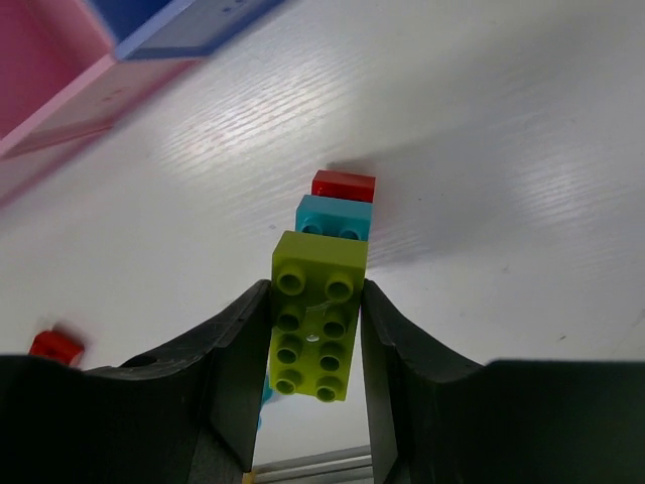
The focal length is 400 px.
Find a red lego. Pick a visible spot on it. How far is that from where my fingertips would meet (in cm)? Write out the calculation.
Where the fingertips would meet: pixel (315, 290), depth ≈ 14.9 cm
Red lego: pixel (330, 184), depth ≈ 19.5 cm
Forward = object depth - fingertip depth = 19.5 - 14.9 = 4.6 cm
Right of the fingertips ≈ 0.5 cm
Down from the fingertips ≈ -4.6 cm
Distance = √(forward² + right² + down²) = √(4.6² + 0.5² + (-4.6)²) = 6.5 cm
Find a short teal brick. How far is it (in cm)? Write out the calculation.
Pixel: (320, 216)
Edge pixels: (296, 212), (370, 222)
Size in the image = √((370 - 296)² + (222 - 212)²) = 75 px
Actual size ≈ 3.1 cm
Distance = focal length × actual size / size in the image = 400 × 3.1 / 75 = 16.5 cm
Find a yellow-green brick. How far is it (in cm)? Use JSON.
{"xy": [318, 269], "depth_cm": 13.0}
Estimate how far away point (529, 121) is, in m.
0.20
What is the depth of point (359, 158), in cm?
21.9
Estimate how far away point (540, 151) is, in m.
0.20
